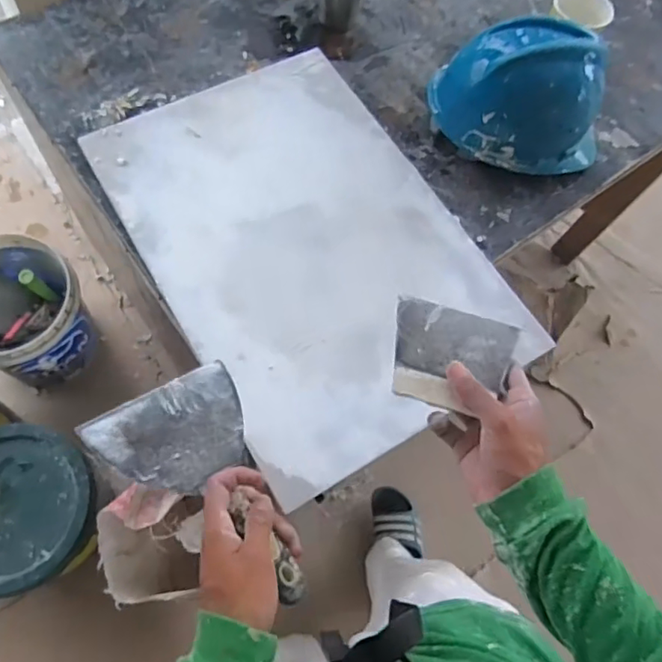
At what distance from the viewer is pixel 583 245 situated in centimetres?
169.7

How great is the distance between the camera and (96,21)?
0.874 meters

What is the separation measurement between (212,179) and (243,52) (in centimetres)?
26.0

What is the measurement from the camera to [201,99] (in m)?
0.828

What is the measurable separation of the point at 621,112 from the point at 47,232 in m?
1.452

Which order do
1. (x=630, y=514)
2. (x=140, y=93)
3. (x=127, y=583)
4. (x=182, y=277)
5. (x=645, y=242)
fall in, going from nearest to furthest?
(x=182, y=277), (x=140, y=93), (x=127, y=583), (x=630, y=514), (x=645, y=242)

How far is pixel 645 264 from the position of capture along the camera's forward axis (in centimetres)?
201.9

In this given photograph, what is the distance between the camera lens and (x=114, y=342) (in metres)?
1.466

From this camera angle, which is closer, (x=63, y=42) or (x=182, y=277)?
(x=182, y=277)

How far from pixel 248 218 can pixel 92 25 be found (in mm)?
448

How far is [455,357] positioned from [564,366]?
48.53 inches

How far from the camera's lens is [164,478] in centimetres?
45.5

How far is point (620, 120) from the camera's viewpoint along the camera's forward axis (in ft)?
3.050

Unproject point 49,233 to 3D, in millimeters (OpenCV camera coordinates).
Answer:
(-824, -286, 1576)

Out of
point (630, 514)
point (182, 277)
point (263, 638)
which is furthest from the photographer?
point (630, 514)

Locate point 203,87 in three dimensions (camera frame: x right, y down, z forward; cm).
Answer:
(-20.2, -38.4, 85.6)

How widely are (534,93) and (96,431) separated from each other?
2.214 ft

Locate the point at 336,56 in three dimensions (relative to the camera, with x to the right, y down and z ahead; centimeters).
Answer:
(0.7, -45.5, 91.4)

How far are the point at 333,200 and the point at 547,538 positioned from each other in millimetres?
533

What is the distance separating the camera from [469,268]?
2.514ft

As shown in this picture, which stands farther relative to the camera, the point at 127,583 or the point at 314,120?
the point at 127,583

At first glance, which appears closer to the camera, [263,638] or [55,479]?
[263,638]

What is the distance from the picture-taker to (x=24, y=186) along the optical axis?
1.623 m
